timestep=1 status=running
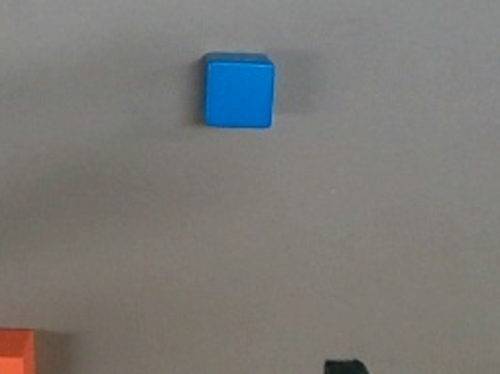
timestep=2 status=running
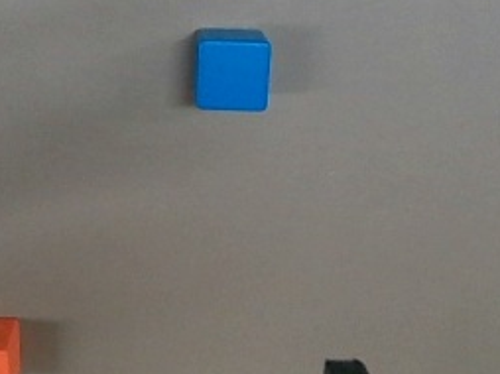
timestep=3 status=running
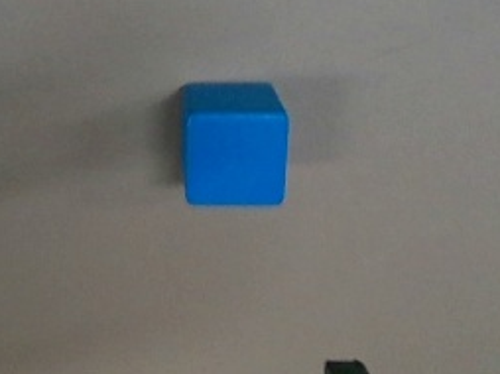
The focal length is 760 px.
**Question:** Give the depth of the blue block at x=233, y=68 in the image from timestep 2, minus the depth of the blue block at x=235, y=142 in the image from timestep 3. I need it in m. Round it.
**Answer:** 0.15

